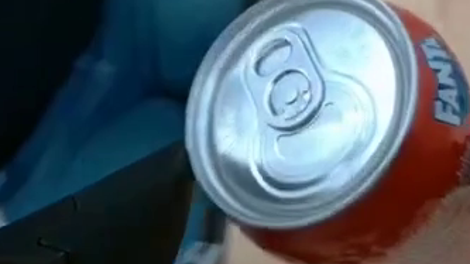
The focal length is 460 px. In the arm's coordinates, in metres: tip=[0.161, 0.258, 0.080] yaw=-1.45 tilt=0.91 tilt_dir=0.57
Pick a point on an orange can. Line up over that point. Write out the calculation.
Orange can: pixel (329, 124)
Going straight down, the gripper lands at: (348, 153)
Offset right in the image: about 0.007 m (measured parallel to the ground, though from here the point appears left of the landing spot)
Offset up in the image: about -0.002 m
Image right, in the arm's axes = (cos(yaw), sin(yaw)) = (cos(-1.45), sin(-1.45)) = (0.121, -0.993)
Image up, in the arm's axes = (-sin(yaw), cos(yaw)) = (0.993, 0.121)
Move = offset right * image right + offset up * image up = 0.007 * (0.121, -0.993) + (-0.002) * (0.993, 0.121) = (-0.001, -0.007) m
Target = tip + move = (0.161, 0.258) + (-0.001, -0.007) = (0.160, 0.251) m
Length of the move = sqrt((-0.001)^2 + (-0.007)^2) = 0.007 m
Lined up to begin with (within 0.02 m)? 0.007 < 0.02, so yes
